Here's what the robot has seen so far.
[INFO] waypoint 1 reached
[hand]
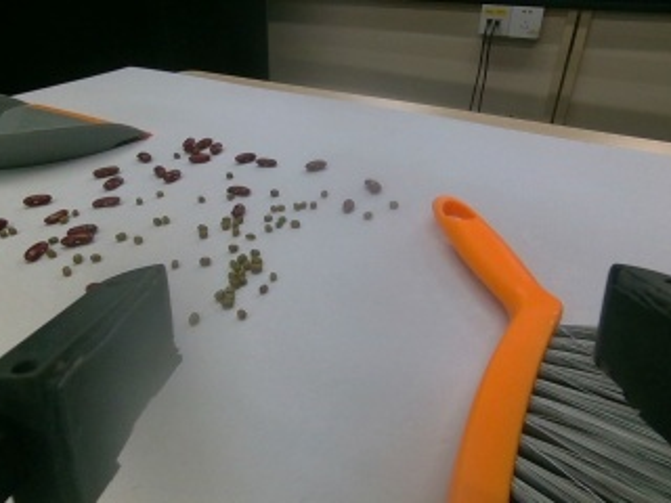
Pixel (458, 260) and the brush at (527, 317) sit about 6.5cm from each other.
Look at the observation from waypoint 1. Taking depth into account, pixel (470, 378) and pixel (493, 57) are 140.0cm apart.
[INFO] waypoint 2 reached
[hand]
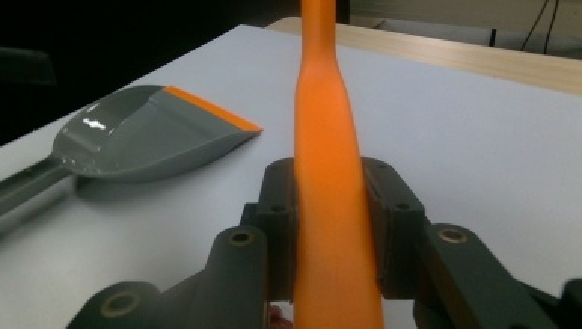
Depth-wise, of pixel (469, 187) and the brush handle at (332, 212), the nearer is the brush handle at (332, 212).
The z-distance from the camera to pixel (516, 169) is 22.1cm.
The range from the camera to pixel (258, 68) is 41.4cm.
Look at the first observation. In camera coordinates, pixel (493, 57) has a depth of 135.1cm.
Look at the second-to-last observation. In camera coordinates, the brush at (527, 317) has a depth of 17.9cm.
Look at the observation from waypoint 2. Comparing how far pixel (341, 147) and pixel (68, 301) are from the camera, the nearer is pixel (341, 147).
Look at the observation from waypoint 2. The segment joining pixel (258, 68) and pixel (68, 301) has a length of 30.8cm.
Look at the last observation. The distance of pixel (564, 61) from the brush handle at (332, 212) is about 39.3cm.
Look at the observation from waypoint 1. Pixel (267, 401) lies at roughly 16.7cm from the camera.
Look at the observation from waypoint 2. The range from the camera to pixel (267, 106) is 34.4cm.
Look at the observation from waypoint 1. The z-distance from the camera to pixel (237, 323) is 20.1cm.
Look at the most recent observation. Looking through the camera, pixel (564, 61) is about 33.7cm away.
